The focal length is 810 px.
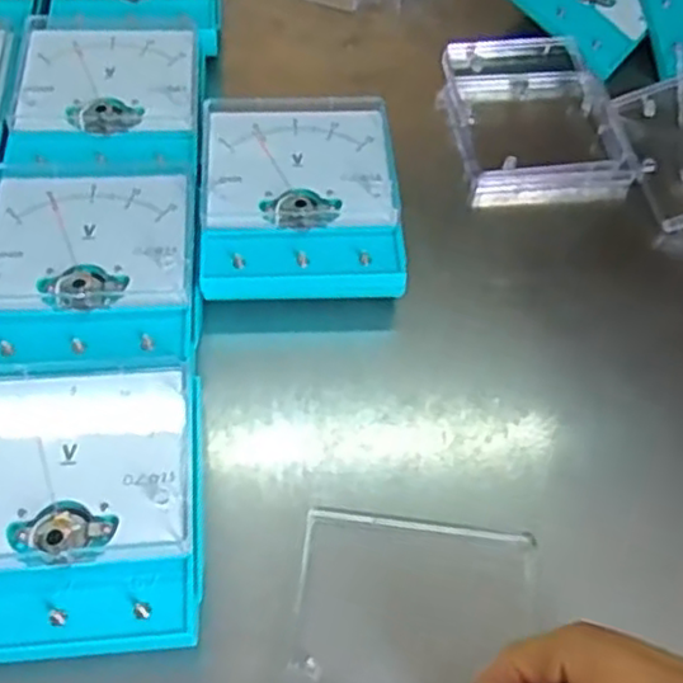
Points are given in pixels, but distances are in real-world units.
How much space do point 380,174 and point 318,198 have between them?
0.036 meters

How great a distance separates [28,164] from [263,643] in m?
0.260

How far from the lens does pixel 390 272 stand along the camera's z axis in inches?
15.37

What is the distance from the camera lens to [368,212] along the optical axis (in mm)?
404

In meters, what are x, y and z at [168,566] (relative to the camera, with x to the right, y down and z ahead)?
(-0.065, 0.085, 0.305)

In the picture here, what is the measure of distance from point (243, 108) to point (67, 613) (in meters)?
0.268

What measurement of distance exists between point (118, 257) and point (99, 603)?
159mm

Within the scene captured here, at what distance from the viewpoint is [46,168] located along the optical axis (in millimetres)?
406

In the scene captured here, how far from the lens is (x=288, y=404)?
379mm

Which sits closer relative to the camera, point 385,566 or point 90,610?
point 90,610

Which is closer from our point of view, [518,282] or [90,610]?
[90,610]

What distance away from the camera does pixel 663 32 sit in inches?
20.30

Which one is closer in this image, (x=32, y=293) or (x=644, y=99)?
(x=32, y=293)

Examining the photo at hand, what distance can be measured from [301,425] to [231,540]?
0.061 m

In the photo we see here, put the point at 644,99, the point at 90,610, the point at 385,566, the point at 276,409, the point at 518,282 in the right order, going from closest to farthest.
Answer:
the point at 90,610
the point at 385,566
the point at 276,409
the point at 518,282
the point at 644,99

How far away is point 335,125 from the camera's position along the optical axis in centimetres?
43.2

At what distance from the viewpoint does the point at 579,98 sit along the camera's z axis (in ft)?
1.663

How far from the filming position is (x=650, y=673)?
0.232 meters

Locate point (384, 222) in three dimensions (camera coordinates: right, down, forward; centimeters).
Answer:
(2.1, -5.9, 40.3)

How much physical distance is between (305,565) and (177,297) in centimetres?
13.2

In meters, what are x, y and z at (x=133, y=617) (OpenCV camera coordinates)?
(-0.076, 0.102, 0.297)

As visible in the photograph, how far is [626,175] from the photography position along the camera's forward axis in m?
0.469

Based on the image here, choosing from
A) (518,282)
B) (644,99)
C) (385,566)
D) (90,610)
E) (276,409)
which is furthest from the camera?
(644,99)
